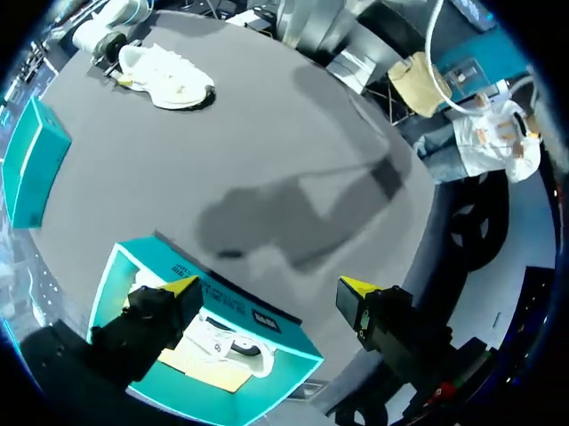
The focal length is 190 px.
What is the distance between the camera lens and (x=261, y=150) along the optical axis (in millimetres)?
373

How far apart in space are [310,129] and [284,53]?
0.885ft

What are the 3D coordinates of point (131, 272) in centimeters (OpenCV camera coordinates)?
(-27.7, 11.4, 26.1)

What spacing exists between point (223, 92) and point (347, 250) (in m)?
0.467

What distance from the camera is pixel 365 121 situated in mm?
445

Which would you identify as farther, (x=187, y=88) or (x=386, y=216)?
(x=386, y=216)

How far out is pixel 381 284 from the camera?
44.0 centimetres

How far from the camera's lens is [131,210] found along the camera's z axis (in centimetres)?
30.1

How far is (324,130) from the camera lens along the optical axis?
1.346 ft

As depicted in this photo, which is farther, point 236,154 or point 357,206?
point 357,206

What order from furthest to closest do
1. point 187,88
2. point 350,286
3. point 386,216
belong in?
point 386,216
point 187,88
point 350,286

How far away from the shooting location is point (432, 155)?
3.063 ft

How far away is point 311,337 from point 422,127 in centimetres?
243.5

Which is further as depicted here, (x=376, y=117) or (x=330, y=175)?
(x=376, y=117)

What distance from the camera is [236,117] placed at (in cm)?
36.3

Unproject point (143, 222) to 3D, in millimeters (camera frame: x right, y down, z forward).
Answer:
(-270, 20, 308)

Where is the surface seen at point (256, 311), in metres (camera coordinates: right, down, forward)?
(-0.040, 0.182, 0.309)

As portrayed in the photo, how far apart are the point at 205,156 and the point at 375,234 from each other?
43.8 cm

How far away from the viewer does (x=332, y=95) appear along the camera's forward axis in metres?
0.423

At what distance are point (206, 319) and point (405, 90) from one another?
6.549 feet

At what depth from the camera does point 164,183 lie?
32.3 centimetres

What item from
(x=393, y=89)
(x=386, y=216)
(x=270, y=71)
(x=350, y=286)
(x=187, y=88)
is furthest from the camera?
(x=393, y=89)

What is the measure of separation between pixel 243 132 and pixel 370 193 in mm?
336
